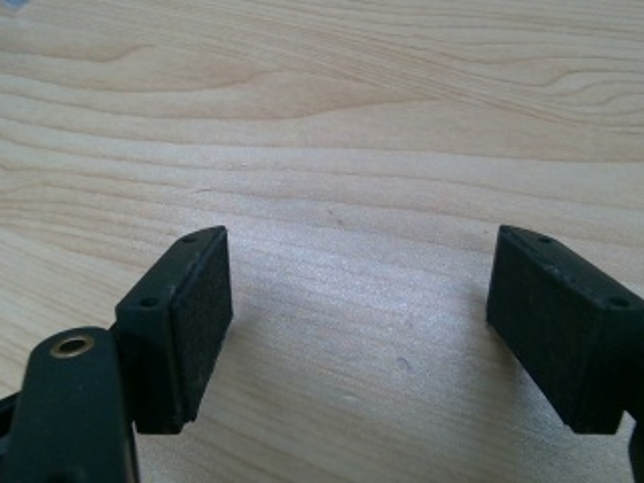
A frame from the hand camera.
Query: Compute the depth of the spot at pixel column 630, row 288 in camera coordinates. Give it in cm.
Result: 11.0 centimeters
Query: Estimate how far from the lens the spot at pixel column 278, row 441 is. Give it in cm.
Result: 9.9 centimeters
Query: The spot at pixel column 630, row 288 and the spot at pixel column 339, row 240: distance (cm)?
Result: 7.6 centimeters
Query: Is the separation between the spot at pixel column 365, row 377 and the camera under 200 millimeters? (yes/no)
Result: yes
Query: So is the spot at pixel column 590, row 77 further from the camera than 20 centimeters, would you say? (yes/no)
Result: no
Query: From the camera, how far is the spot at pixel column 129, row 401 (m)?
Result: 0.061 meters
